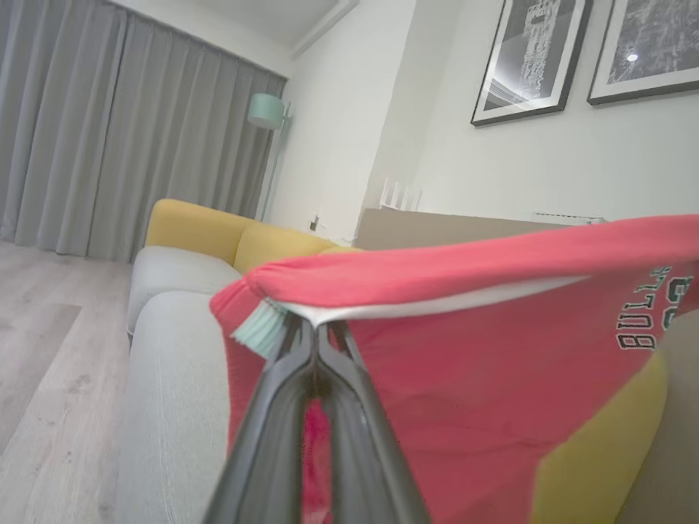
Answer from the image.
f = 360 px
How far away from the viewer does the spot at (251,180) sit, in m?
Estimated at 3.492 m.
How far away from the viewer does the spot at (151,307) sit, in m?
Estimated at 1.123 m.
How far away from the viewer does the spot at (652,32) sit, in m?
Estimated at 1.191 m.
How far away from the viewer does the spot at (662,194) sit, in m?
Estimated at 1.110 m.
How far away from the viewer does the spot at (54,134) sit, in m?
Estimated at 2.573 m.
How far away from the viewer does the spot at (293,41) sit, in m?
Estimated at 3.279 m.
